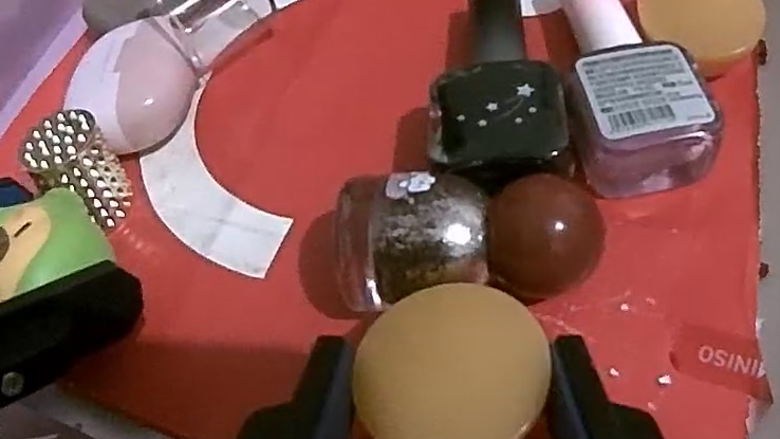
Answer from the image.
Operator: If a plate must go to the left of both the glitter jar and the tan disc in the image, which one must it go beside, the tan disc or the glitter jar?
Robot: the glitter jar
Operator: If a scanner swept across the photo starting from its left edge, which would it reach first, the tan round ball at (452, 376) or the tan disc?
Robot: the tan round ball
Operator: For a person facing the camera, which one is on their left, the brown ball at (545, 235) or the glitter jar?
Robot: the brown ball
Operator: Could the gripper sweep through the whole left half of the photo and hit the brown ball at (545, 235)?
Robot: no
